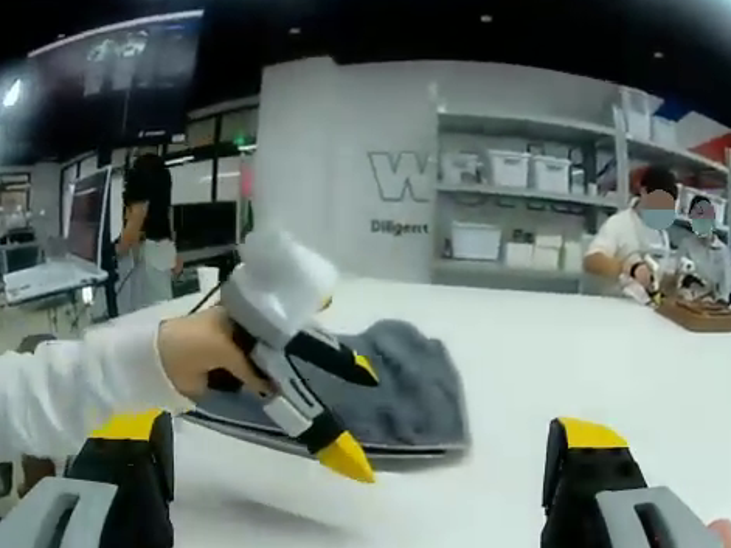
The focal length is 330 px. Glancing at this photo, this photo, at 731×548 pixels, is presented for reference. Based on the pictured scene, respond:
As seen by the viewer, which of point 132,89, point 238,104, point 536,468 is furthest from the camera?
point 238,104

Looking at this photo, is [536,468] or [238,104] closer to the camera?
[536,468]

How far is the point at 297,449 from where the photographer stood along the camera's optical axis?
0.314 metres

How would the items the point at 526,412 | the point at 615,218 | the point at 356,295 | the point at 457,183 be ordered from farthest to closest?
the point at 457,183, the point at 615,218, the point at 356,295, the point at 526,412

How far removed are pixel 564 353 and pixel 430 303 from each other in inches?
18.22

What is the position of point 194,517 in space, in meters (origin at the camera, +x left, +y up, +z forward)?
(0.144, -0.213, 0.196)

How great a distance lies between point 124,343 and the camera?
19.4 centimetres

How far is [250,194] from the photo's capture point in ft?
9.348

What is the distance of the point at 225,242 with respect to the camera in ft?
9.579

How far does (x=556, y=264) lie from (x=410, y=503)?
260.1cm

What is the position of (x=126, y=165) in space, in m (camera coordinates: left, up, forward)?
(3.675, 1.685, 3.879)

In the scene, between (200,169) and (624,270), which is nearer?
(624,270)

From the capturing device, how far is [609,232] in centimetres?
123.6

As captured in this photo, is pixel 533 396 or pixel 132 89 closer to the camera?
pixel 533 396

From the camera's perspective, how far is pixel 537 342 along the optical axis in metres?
0.656

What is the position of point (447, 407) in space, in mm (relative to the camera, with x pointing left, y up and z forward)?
(-109, -175, 396)

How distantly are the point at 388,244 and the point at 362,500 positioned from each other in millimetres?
2772

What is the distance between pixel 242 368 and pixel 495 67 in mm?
3343

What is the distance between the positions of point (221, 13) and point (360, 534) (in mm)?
3233

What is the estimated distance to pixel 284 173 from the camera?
2.905 m

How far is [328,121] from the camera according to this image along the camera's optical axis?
2803 millimetres

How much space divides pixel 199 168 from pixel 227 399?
13.487 ft

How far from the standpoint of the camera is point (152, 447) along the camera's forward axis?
72mm
